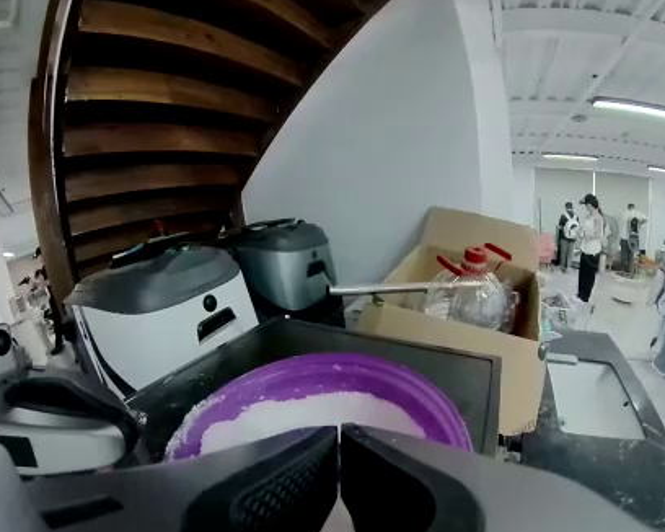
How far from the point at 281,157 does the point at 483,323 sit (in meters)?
1.541

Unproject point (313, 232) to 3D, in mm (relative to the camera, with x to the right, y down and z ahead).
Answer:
(-98, -177, 1300)

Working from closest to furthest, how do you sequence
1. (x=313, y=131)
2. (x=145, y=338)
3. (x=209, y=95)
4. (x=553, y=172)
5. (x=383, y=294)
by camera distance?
(x=145, y=338) < (x=383, y=294) < (x=209, y=95) < (x=313, y=131) < (x=553, y=172)

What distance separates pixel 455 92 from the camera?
1.050 meters

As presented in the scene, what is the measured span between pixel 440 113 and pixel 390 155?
1.112ft

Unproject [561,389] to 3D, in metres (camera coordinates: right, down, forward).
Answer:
(0.772, 0.382, 0.572)

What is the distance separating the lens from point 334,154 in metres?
1.432

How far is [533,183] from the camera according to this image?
4236mm

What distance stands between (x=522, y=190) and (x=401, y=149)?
486.5cm

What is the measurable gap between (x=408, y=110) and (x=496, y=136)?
610 millimetres

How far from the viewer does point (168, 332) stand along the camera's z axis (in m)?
0.565

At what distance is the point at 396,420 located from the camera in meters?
0.153

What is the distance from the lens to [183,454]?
0.364 ft

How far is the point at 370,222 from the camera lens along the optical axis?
145.1 centimetres

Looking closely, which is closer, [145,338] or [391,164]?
[145,338]

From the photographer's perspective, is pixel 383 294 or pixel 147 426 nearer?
pixel 147 426

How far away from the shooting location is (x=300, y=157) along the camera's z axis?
154.5 cm

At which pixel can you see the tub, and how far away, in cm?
[300, 381], 18.0 cm
